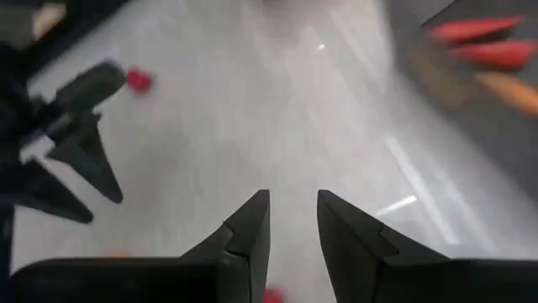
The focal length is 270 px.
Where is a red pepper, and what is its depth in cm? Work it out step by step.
Pixel: (508, 55)
Edges: (494, 43), (494, 67)
Size in pixels = 67 - 43 = 24 px
Actual size ≈ 1.7 cm
Distance = focal length × actual size / size in pixels = 270 × 1.7 / 24 = 19.1 cm
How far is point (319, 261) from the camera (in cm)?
20.7
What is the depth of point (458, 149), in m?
0.191
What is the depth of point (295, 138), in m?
0.246
